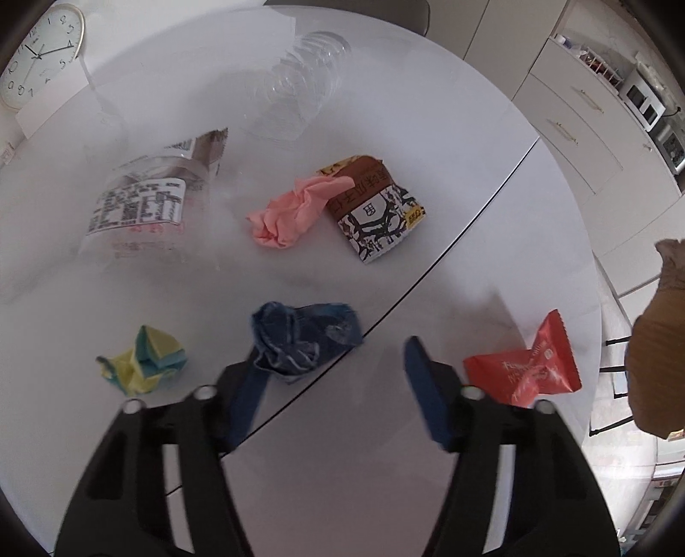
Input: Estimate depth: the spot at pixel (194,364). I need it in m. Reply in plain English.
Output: In camera coordinates, the spot at pixel (194,364) has a depth of 0.116 meters.
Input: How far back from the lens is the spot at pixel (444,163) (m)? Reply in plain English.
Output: In camera coordinates, the spot at pixel (444,163) has a depth of 0.189 meters.
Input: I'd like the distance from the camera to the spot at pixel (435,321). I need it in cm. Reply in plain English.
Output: The spot at pixel (435,321) sits 14.1 centimeters from the camera.
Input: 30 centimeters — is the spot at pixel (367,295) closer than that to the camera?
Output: Yep.
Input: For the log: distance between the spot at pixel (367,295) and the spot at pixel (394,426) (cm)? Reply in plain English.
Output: The segment joining the spot at pixel (367,295) and the spot at pixel (394,426) has a length of 7.2 centimeters.
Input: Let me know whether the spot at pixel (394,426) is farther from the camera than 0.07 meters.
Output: Yep.
